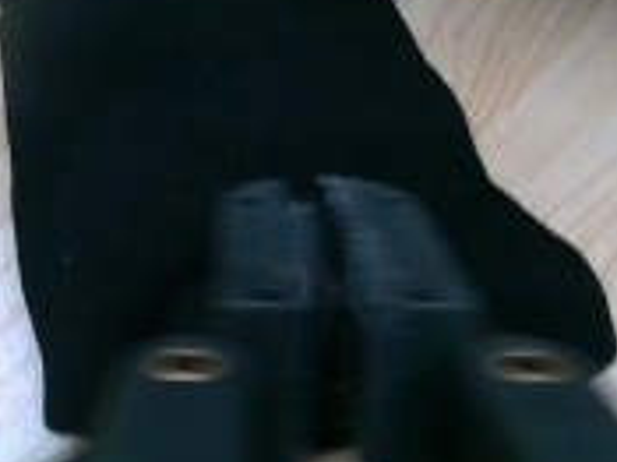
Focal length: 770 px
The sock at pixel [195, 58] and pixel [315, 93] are 2.4 cm apart.
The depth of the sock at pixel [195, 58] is 14.1 cm.
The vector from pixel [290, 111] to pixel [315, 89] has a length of 0.7 cm.
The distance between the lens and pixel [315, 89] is 13.8 cm.
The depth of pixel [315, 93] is 13.8 cm.
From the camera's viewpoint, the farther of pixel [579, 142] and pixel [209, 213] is pixel [579, 142].
